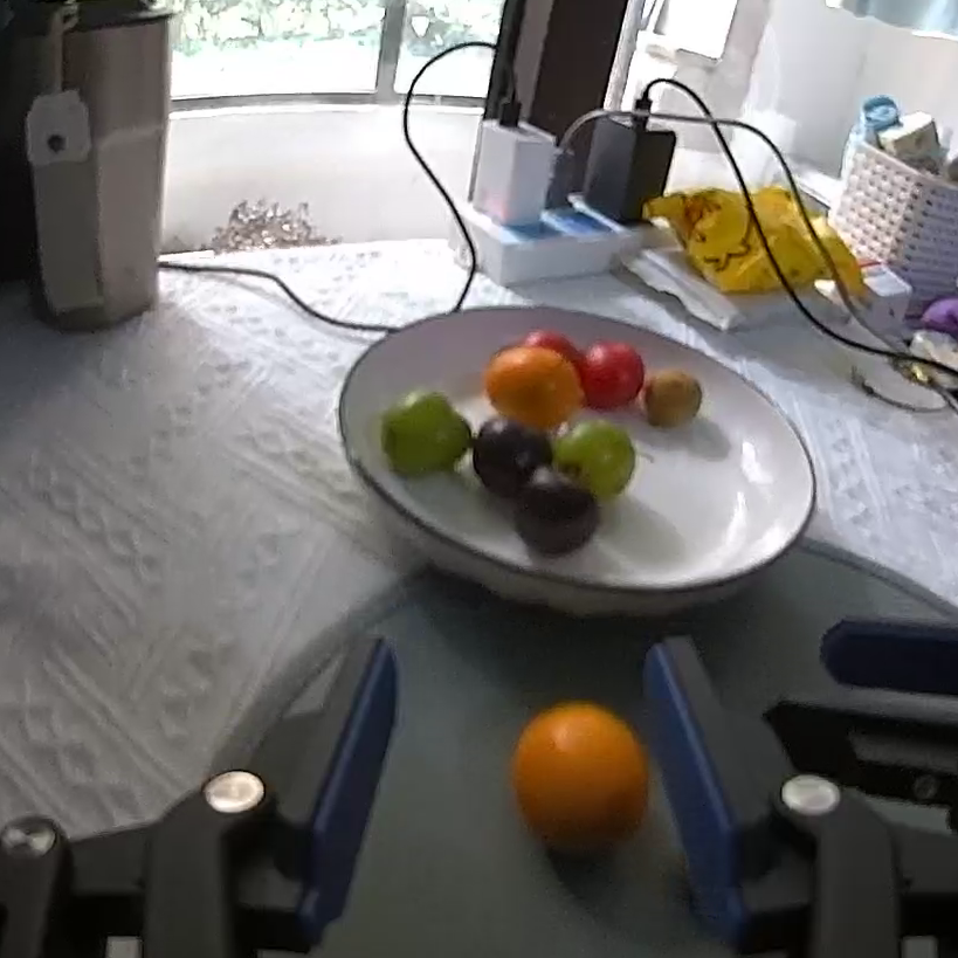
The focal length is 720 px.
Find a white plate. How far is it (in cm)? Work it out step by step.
Position in the image: (724, 493)
Opposite edges: (340, 411), (811, 513)
Size in the image = sqrt((811 - 340)**2 + (513 - 411)**2) = 482 px
Real size ~ 16.7 cm
Depth = focal length * real size / size in the image = 720 * 16.7 / 482 = 24.9 cm
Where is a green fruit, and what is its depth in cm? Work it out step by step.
Position in the image: (425, 435)
Opposite edges: (384, 454), (460, 416)
Size in the image = sqrt((460 - 384)**2 + (454 - 416)**2) = 85 px
Real size ~ 2.8 cm
Depth = focal length * real size / size in the image = 720 * 2.8 / 85 = 23.7 cm
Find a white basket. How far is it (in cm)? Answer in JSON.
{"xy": [905, 219], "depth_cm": 43.5}
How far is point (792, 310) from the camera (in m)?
0.414
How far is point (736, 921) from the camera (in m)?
0.066
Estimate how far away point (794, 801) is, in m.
0.075
